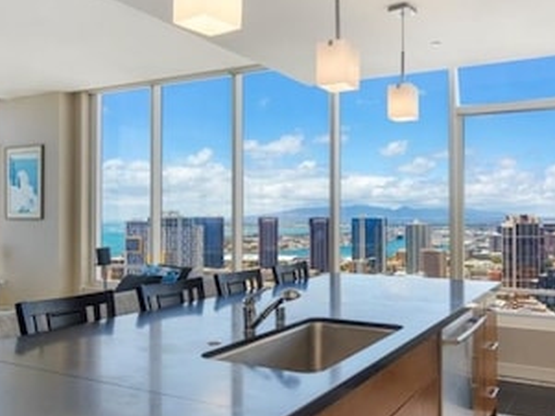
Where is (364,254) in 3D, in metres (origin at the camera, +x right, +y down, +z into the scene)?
(0.93, 0.49, 5.25)

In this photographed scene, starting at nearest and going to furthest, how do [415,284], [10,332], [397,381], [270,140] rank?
1. [397,381]
2. [10,332]
3. [415,284]
4. [270,140]

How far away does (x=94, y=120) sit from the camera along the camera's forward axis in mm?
7339

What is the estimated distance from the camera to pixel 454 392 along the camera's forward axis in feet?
7.40

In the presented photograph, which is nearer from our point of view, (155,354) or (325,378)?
(325,378)

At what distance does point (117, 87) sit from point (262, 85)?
7.11 ft

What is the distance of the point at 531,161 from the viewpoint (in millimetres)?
4204

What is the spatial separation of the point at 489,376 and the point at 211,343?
1.90 metres

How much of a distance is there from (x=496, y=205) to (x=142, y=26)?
3433mm

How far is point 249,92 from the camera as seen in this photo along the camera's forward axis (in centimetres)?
596

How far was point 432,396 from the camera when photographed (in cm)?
204

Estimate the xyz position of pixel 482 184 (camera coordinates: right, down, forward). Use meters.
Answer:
(1.90, -0.21, 4.48)

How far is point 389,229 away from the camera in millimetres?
5068

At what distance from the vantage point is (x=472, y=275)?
4.53 m

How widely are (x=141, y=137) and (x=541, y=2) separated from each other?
16.7 feet

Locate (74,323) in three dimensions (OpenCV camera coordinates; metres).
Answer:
(-0.85, 0.50, 2.43)

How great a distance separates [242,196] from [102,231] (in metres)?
2.32

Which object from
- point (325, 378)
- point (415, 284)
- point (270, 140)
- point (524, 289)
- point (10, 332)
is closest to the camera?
point (325, 378)

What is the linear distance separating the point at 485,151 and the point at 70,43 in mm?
3955

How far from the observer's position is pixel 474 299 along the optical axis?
2.70m

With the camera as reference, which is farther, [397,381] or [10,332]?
[10,332]

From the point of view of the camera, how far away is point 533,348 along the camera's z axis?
3963mm

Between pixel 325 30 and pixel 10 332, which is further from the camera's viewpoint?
pixel 325 30
